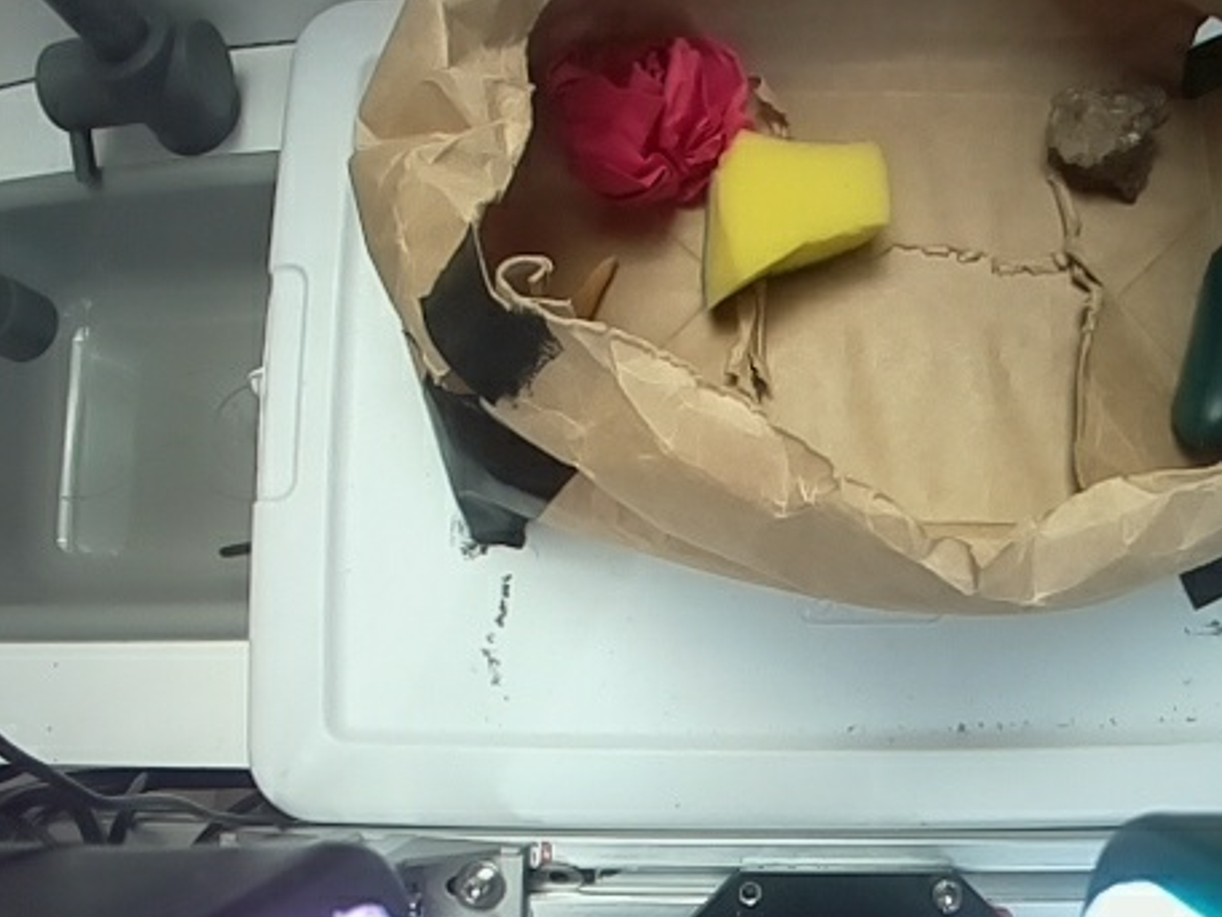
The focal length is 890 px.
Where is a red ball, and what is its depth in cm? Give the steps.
Pixel: (652, 113)
Edge pixels: (548, 120), (751, 120)
Apparent span = 751 - 548 = 203 px
Actual span ≈ 6.3 cm
Depth = focal length * actual span / apparent span = 890 * 6.3 / 203 = 27.6 cm
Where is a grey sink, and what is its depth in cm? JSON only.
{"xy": [97, 467], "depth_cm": 32.2}
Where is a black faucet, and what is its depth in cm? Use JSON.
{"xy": [178, 89], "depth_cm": 29.4}
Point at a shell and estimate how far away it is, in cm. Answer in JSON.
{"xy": [598, 277], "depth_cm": 29.0}
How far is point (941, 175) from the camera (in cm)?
29.5
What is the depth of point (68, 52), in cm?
27.9
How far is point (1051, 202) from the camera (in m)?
0.293
